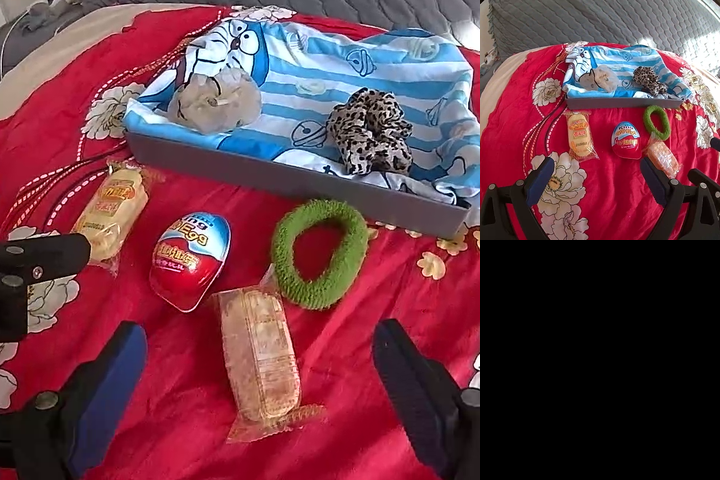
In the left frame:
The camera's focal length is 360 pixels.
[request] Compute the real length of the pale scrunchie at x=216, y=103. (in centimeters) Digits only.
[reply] 8.2
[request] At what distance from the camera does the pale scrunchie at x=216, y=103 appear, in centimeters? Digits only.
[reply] 27.6
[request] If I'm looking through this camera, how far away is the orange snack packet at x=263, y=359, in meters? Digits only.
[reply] 0.189
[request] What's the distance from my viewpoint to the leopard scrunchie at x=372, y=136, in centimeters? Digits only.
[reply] 26.2
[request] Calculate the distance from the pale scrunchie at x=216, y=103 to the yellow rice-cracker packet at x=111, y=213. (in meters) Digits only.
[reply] 0.119
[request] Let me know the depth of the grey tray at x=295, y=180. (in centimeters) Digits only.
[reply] 26.9
